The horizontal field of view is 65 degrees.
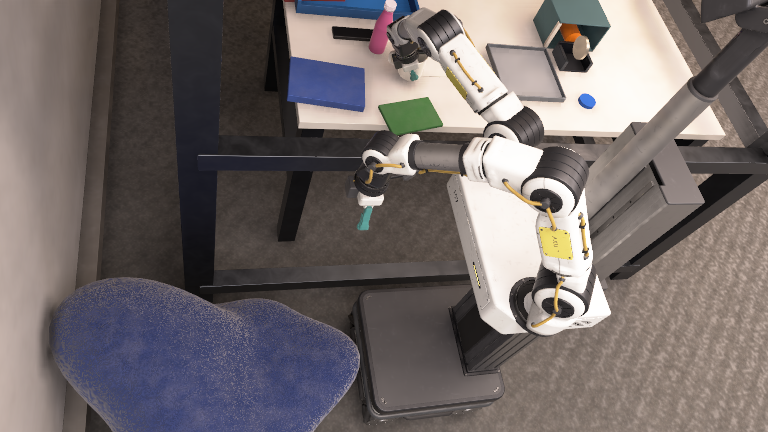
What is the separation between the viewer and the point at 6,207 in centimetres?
123.9

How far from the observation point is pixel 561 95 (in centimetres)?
196.7

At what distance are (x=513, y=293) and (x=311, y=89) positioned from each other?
0.83m

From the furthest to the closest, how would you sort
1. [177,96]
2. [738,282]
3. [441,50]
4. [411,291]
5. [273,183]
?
[738,282]
[273,183]
[411,291]
[441,50]
[177,96]

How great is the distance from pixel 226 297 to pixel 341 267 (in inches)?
16.50

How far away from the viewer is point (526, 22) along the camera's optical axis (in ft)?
7.00

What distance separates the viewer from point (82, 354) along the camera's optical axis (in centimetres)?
146.8

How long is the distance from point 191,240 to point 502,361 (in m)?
1.02

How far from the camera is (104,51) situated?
95.32 inches

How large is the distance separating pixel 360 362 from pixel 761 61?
3.39 meters

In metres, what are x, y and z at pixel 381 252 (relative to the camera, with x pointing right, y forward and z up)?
(-0.010, 2.362, -0.144)

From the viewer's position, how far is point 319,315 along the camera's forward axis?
85.13 inches

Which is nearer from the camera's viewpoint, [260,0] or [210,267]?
[210,267]

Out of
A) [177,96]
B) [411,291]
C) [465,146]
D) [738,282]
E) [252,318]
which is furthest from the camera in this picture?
[738,282]

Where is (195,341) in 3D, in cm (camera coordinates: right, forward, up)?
(-49.8, 158.0, -33.2)

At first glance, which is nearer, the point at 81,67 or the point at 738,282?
the point at 81,67

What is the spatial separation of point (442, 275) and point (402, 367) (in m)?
0.44

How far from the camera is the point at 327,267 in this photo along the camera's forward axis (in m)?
2.10

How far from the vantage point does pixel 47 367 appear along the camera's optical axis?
155.1 cm

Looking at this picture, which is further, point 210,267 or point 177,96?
point 210,267

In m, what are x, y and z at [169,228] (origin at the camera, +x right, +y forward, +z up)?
(-0.785, 2.188, -0.046)

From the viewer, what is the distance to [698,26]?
2146mm

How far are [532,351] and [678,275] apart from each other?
883 millimetres
